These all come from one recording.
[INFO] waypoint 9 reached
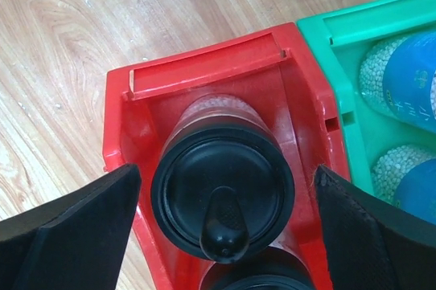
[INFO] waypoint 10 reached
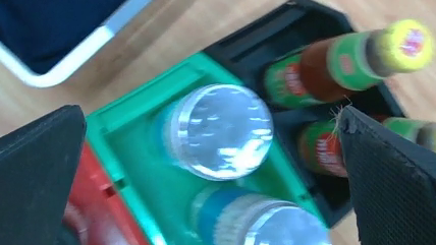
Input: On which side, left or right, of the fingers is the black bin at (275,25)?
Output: right
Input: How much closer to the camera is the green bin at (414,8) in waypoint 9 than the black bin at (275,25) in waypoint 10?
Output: 0.207 metres
